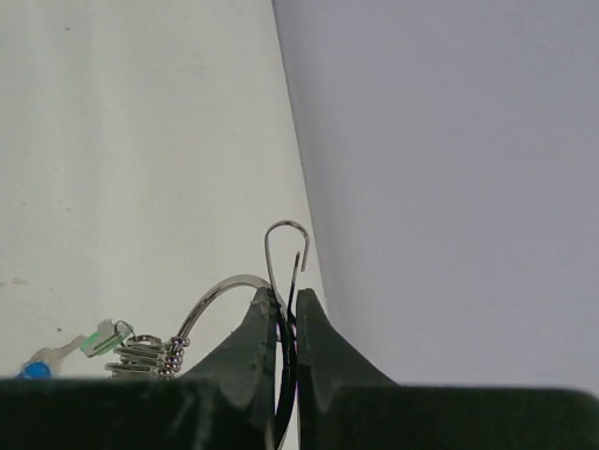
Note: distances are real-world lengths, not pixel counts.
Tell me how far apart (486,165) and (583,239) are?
16.3 centimetres

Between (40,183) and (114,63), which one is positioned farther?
(114,63)

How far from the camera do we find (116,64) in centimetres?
51.7

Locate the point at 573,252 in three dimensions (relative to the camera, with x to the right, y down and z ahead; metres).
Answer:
(0.369, 0.037, 0.617)

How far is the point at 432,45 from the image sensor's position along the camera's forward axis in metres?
0.73

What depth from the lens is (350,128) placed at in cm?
80.1

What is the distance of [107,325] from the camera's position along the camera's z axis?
0.43 meters

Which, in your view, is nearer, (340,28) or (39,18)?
(39,18)

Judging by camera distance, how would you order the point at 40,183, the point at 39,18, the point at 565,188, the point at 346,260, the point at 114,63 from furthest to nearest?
the point at 346,260 → the point at 565,188 → the point at 114,63 → the point at 39,18 → the point at 40,183

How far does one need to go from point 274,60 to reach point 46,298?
597mm

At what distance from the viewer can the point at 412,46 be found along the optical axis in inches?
29.53

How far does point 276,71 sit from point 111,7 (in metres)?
0.35

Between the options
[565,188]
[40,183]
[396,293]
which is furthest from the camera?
[396,293]

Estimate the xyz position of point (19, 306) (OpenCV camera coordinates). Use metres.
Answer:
(-0.230, 0.067, 0.368)

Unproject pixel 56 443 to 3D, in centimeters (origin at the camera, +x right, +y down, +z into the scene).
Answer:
(-1.7, 1.5, 3.1)

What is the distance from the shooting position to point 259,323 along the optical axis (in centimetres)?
10.7

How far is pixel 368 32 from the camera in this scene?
792 mm

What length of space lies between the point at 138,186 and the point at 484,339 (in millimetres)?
525

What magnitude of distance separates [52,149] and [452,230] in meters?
0.55

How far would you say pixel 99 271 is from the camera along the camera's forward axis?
43.7cm

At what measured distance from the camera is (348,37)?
81.2 centimetres

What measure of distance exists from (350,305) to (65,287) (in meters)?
0.49

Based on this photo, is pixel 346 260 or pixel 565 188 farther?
pixel 346 260
